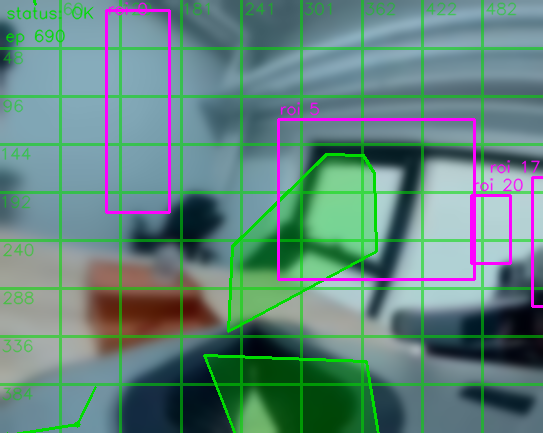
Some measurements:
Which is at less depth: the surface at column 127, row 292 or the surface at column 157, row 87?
The surface at column 127, row 292
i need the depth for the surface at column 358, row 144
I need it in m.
1.84 m
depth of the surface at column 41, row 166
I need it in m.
1.45 m
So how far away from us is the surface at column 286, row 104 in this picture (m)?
2.01 m
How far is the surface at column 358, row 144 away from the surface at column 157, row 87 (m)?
2.00 m
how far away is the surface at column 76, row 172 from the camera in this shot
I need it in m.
1.68 m
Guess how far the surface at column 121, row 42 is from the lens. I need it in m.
1.64 m
